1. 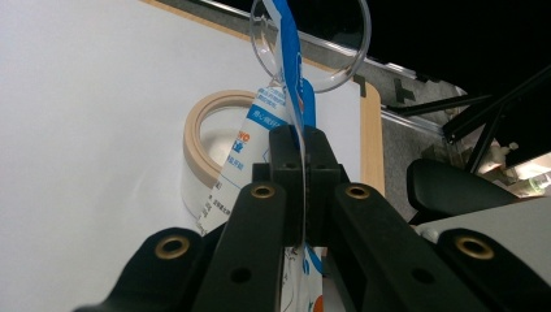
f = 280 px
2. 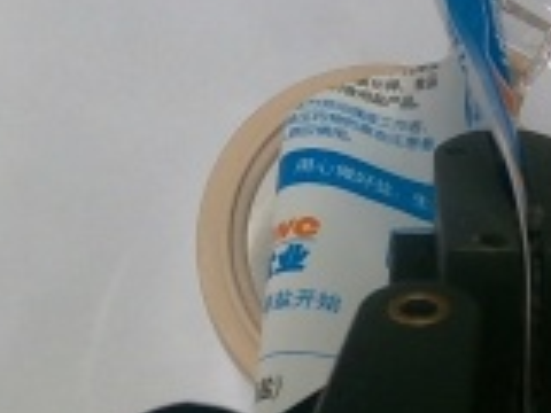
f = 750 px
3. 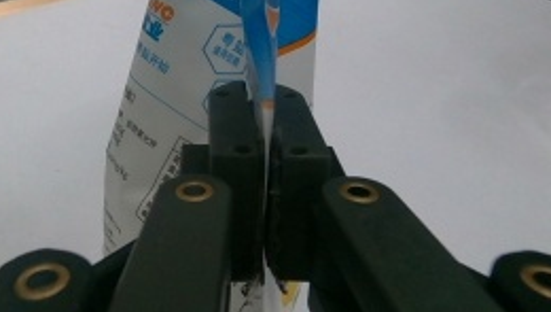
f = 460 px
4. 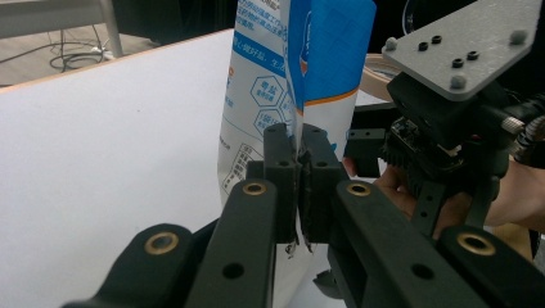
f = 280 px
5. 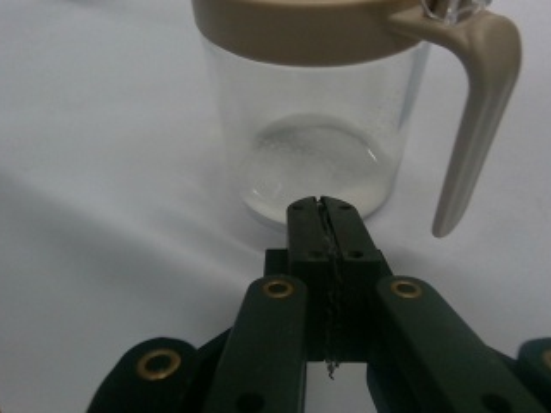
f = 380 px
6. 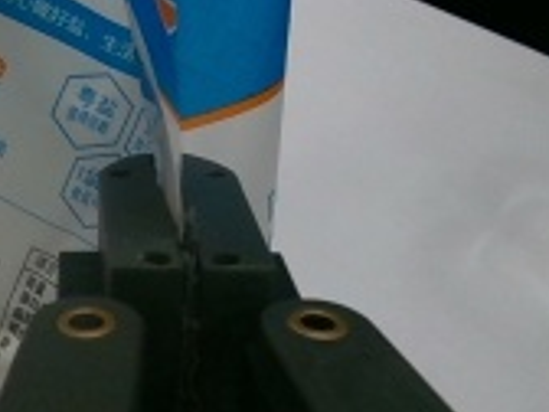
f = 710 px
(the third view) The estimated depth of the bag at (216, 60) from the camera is 5.0 in.
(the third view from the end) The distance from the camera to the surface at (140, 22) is 71.4 in.
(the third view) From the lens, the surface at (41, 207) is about 8.4 in away.
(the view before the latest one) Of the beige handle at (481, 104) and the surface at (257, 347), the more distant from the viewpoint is the beige handle at (481, 104).
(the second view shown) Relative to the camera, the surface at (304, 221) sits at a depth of 5.1 in.
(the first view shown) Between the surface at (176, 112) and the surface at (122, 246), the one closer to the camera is the surface at (122, 246).
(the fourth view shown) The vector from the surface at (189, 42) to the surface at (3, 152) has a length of 13.3 in.
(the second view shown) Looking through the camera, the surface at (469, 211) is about 3.6 in away.
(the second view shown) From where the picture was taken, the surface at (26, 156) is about 10.1 in away.
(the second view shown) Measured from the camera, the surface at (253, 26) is 10.7 in away.
